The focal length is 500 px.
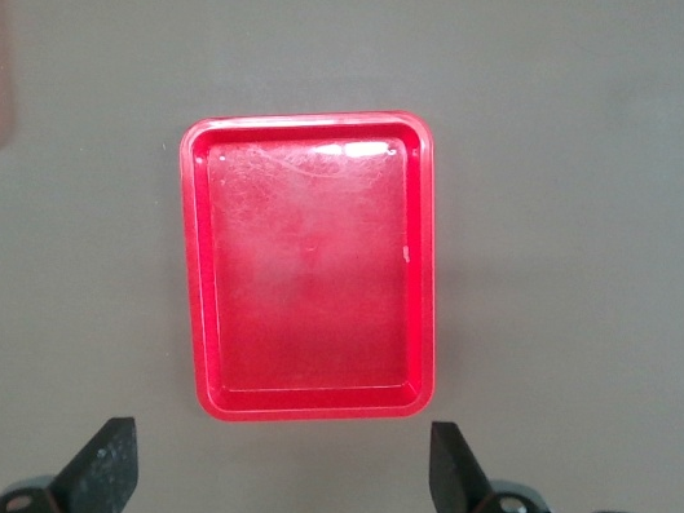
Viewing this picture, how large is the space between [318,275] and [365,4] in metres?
0.30

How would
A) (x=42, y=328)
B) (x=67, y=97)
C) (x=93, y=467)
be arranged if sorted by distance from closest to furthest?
(x=93, y=467) → (x=67, y=97) → (x=42, y=328)

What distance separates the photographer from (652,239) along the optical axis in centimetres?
57.3

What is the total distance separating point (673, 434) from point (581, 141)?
1.200ft

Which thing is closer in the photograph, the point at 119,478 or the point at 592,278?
the point at 119,478

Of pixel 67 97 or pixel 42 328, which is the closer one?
pixel 67 97

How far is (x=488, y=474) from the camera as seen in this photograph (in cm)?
60.8

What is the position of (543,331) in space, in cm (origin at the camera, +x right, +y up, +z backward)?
(23.2, -8.6, -58.5)

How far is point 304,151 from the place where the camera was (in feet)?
1.79

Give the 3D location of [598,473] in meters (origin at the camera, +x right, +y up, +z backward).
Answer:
(0.307, -0.261, -0.611)

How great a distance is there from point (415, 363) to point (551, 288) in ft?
0.58

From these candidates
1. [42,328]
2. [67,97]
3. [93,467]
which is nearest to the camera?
[93,467]

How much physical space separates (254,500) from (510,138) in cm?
51.9

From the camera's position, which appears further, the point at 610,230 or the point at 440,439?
the point at 610,230

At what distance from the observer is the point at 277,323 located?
22.57 inches

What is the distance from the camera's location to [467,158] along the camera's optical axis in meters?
0.56

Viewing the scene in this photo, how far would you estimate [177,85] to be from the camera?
21.07 inches

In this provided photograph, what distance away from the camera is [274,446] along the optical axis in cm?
59.6

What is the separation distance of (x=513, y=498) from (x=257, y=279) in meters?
0.48

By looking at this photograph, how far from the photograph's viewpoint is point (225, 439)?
23.36 inches

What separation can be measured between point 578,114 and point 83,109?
0.54 metres

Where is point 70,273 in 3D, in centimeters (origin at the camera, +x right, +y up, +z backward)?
(-31.2, -1.9, -56.1)

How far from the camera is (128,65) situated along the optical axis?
53.1 cm
